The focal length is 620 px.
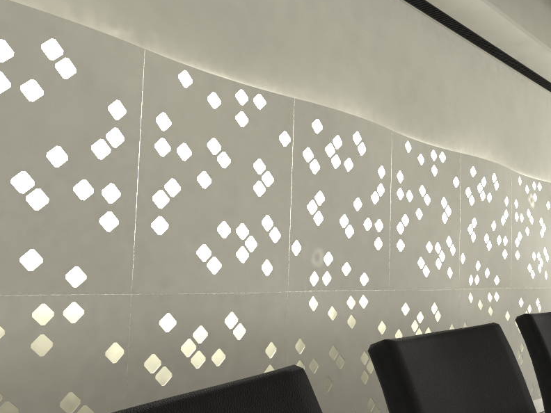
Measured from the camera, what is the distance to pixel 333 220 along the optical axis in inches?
87.6

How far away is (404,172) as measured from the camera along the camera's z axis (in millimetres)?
2585

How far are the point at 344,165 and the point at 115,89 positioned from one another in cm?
96

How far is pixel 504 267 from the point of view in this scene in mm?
3271

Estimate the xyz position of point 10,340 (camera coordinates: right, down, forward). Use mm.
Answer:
(-592, 299, 1394)

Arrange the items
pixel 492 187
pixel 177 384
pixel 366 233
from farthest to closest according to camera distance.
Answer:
pixel 492 187, pixel 366 233, pixel 177 384

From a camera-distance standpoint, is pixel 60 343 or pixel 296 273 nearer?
pixel 60 343

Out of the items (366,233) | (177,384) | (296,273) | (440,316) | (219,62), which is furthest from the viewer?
(440,316)

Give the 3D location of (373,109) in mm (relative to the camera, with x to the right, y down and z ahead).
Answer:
(406, -399, 2533)

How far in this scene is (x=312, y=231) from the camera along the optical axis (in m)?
2.14

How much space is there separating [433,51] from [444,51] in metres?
0.12

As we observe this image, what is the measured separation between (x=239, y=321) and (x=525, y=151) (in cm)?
252

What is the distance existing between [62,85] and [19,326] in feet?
1.86

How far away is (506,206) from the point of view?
3289mm

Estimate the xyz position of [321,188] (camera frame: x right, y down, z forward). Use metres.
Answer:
(0.16, -0.06, 2.17)

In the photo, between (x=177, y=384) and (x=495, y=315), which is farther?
(x=495, y=315)

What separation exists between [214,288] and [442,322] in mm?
1356

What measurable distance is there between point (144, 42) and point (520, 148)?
2.62 metres

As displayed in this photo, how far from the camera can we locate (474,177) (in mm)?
3016

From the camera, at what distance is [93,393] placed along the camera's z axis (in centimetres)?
152

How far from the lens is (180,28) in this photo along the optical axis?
183 cm

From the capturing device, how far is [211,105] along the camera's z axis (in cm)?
190
